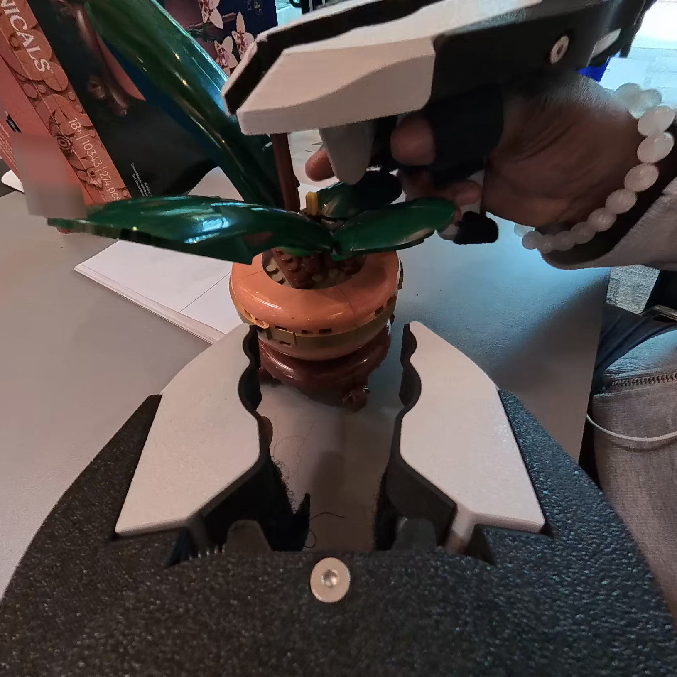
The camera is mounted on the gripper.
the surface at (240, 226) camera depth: 8.3 cm
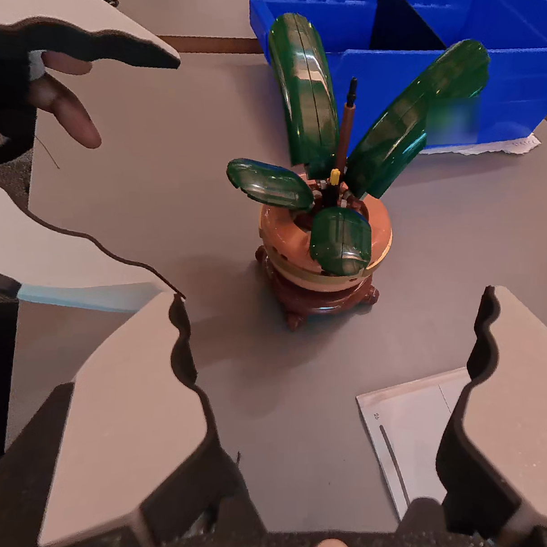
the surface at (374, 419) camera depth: 21.3 cm
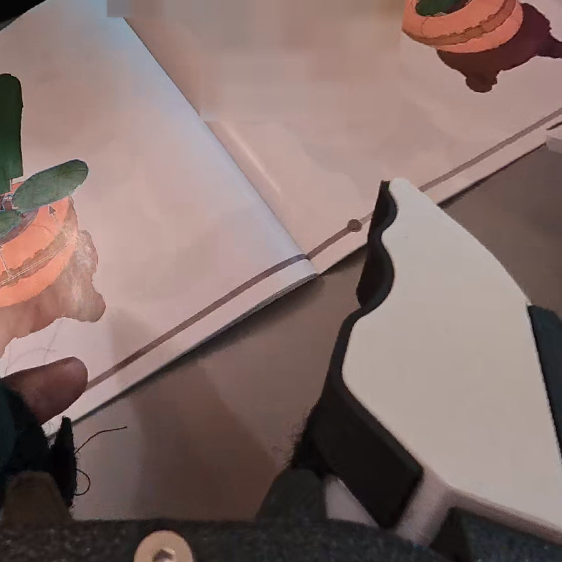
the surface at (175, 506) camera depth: 16.5 cm
